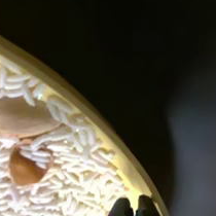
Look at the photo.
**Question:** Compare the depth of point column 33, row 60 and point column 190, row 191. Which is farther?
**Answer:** Point column 190, row 191.

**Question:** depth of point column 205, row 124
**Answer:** Approx. 11.2 centimetres.

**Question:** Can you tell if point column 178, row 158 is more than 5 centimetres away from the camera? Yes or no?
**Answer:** Yes.

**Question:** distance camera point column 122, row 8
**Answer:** Approx. 9.3 centimetres.

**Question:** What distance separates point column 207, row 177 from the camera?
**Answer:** Approx. 12.2 centimetres.

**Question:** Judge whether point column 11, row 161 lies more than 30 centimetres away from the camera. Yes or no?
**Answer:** No.

